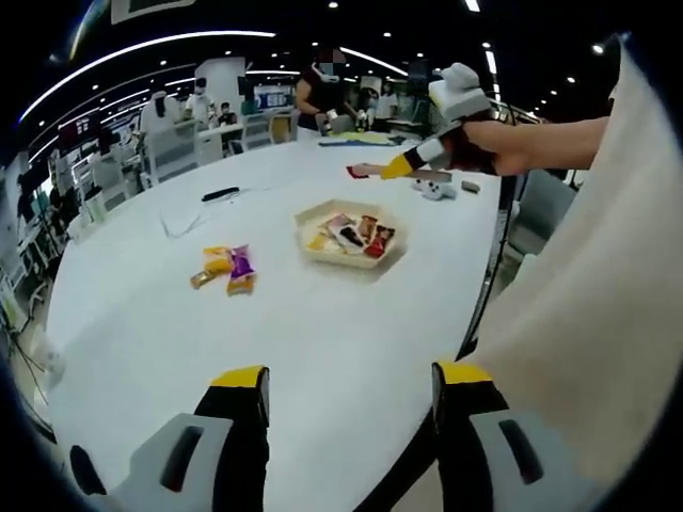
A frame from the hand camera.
(1) Compute the depth of point column 225, row 308 in camera coordinates.
Solution: 28.9 cm
(2) Give me the range from the camera to the tray at column 346, row 239.
Solution: 40.6 cm
(3) Point column 417, row 118 — depth?
Solution: 174.2 cm
(4) How far away does point column 249, row 104 sit from the point where this was shot?
Solution: 285.2 cm
(5) Which is the more faraway one, point column 273, row 278 or point column 534, row 240?
Solution: Point column 534, row 240
(6) Let me check the distance from the tray at column 346, row 239 to point column 225, row 308.
Solution: 23.5 cm
(7) Who's farther from the camera here, point column 408, row 420 or point column 201, row 178?
Solution: Point column 201, row 178
